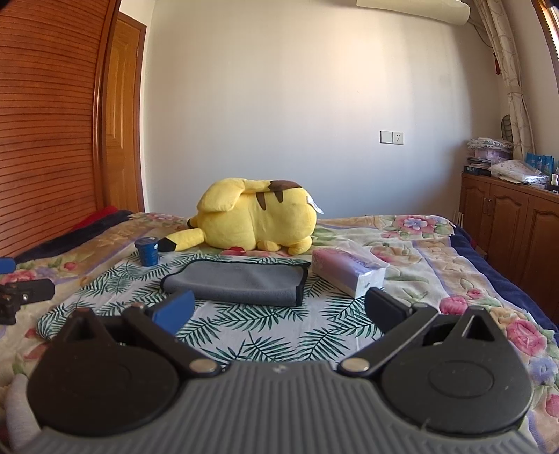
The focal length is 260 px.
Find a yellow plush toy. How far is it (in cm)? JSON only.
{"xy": [265, 215], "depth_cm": 75.1}
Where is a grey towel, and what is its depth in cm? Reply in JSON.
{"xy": [265, 284], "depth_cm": 50.5}
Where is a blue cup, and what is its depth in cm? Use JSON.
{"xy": [146, 246], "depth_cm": 57.8}
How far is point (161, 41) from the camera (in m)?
1.51
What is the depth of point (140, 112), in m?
1.67
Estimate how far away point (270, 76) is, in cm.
151.9
